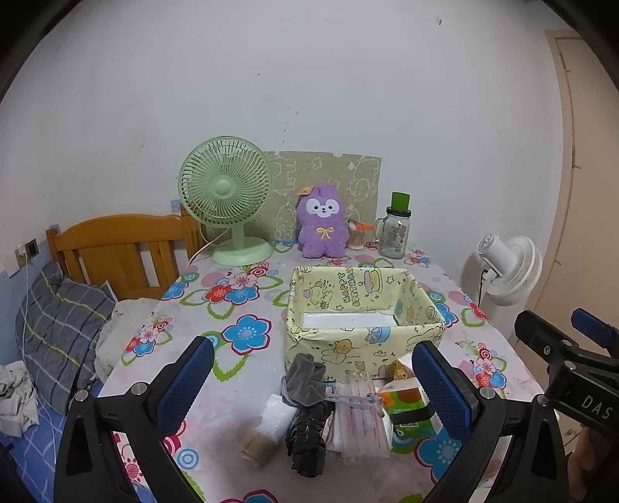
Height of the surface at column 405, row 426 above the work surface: 0.026 metres
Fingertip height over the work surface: 0.181 metres
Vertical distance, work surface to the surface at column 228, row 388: 0.000 metres
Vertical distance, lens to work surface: 0.272 metres
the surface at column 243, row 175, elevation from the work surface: 0.232 metres
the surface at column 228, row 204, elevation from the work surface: 0.169 metres
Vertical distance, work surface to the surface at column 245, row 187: 0.204 metres
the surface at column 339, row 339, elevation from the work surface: 0.091 metres
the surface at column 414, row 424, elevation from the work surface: 0.038 metres
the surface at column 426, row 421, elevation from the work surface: 0.050 metres
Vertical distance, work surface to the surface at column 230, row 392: 0.000 metres
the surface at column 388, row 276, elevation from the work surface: 0.086 metres
